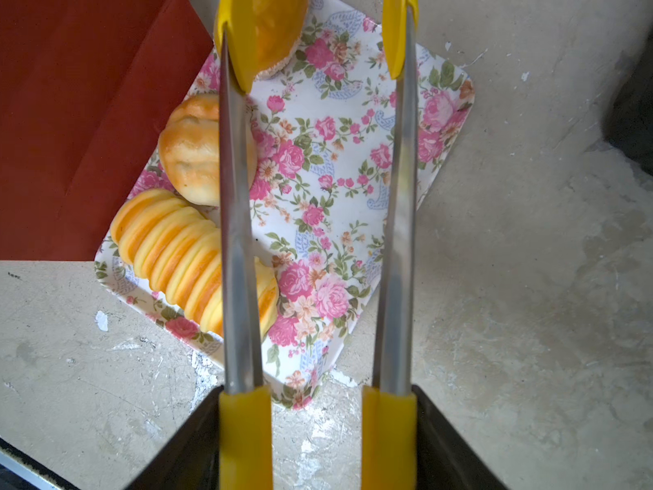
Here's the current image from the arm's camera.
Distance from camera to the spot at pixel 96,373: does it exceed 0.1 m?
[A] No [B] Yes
[B] Yes

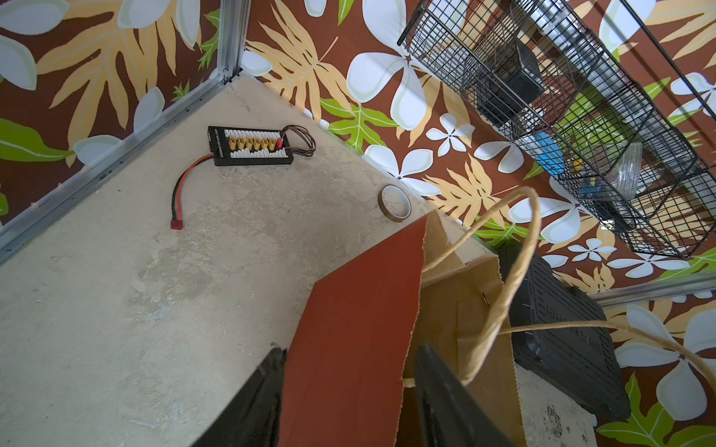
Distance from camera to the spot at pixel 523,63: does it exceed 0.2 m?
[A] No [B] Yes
[B] Yes

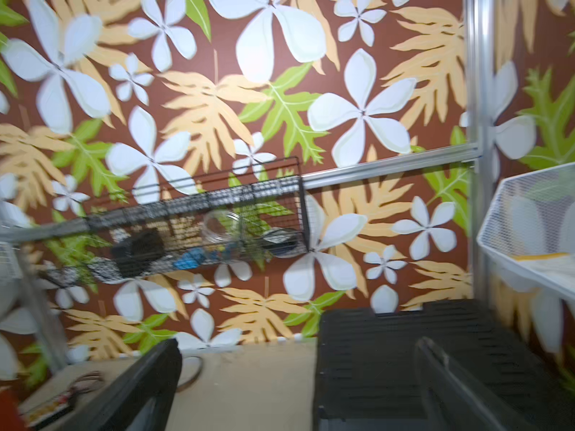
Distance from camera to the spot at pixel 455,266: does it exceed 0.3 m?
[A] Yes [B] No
[A] Yes

